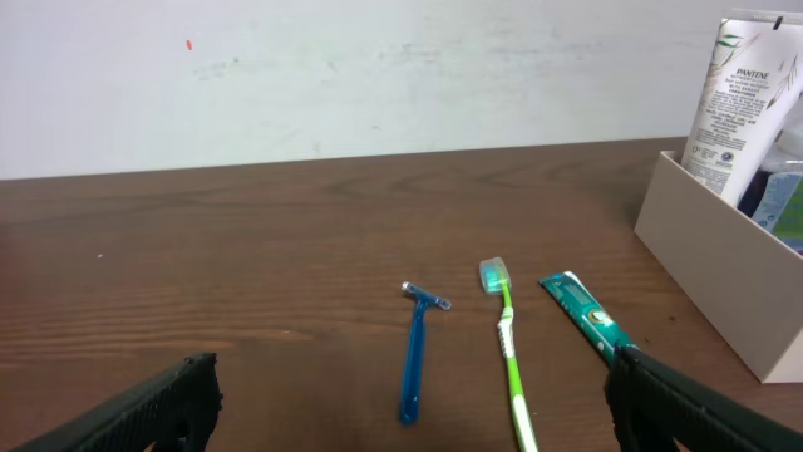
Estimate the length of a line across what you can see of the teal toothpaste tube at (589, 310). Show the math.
True size ~ 2.6 cm
Opposite edges: (574, 324), (599, 303)
Size in the image = sqrt((599 - 574)**2 + (324 - 303)**2) = 33 px
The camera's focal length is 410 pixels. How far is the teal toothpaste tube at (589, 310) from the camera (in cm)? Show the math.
Distance = focal length * true size / size in the image = 410 * 2.6 / 33 = 32.3 cm
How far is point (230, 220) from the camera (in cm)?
47.4
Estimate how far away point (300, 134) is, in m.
0.585
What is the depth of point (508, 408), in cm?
26.7
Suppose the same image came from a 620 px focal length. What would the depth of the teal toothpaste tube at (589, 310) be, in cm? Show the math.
Distance = focal length * true size / size in the image = 620 * 2.6 / 33 = 48.8 cm
